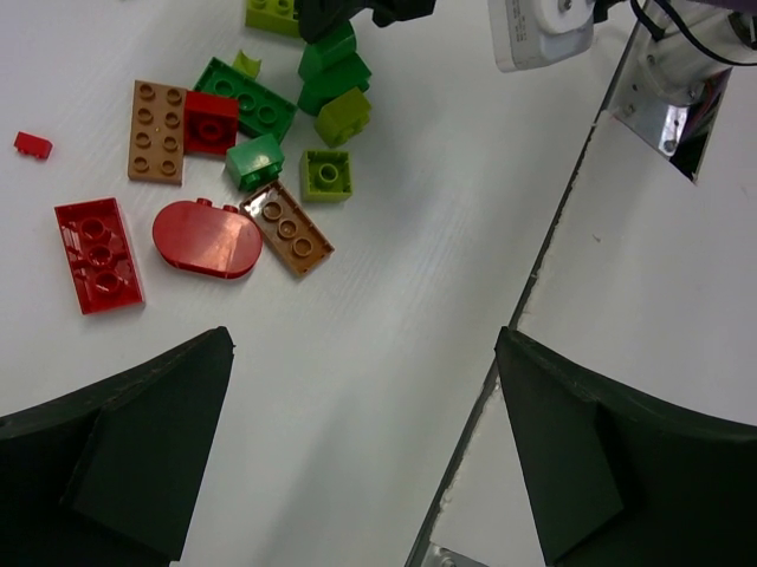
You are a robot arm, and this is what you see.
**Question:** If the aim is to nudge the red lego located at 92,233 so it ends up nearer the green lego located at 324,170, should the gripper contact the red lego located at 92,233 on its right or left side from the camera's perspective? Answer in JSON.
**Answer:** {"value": "left"}

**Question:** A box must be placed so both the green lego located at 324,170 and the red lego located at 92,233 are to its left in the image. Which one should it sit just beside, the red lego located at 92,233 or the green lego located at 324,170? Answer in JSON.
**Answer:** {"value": "the green lego"}

